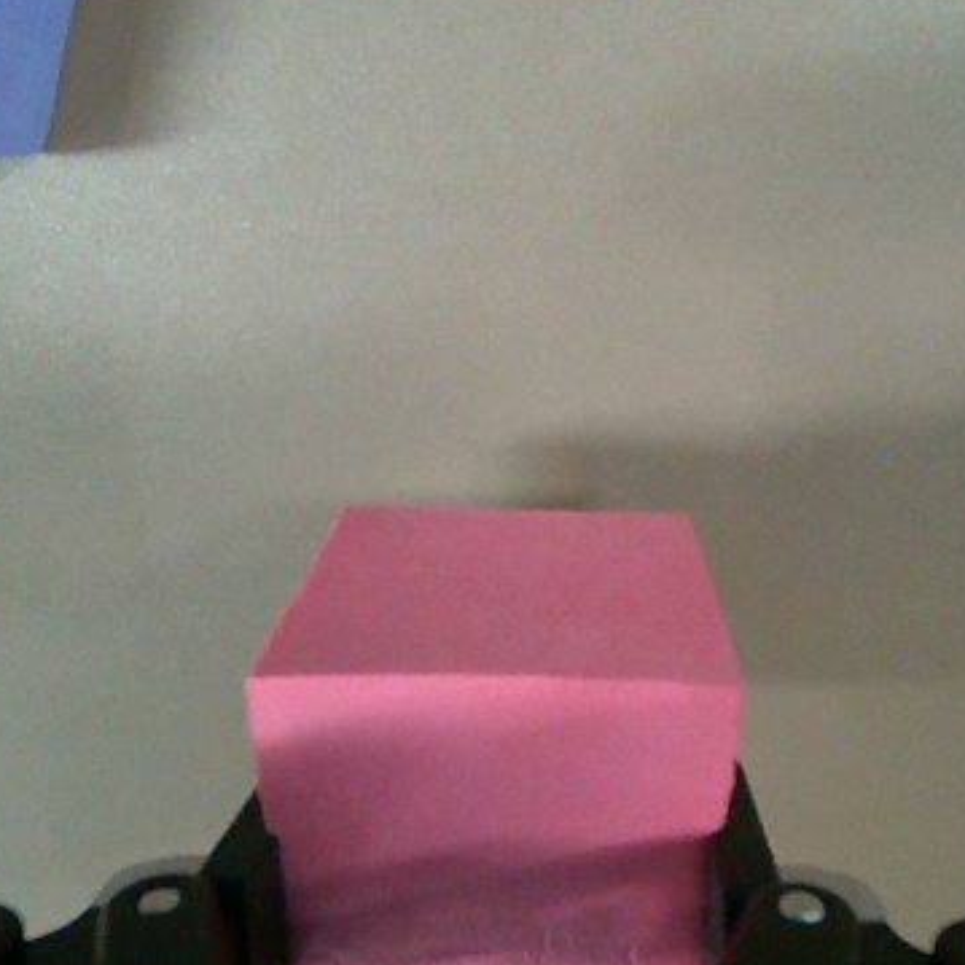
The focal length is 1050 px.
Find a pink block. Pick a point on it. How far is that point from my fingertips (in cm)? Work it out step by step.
Where the fingertips would meet: pixel (507, 841), depth: about 16.4 cm
Pink block: pixel (495, 697), depth: about 12.4 cm
Forward = object depth - fingertip depth = 12.4 - 16.4 = -4.0 cm
Right of the fingertips: about 0.1 cm
Down from the fingertips: about -3.2 cm
Total distance = sqrt(forward^2 + right^2 + down^2) = sqrt((-4.0)^2 + 0.1^2 + (-3.2)^2) = 5.1 cm
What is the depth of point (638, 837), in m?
0.130
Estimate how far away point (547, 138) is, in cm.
20.8
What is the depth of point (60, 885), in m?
0.268
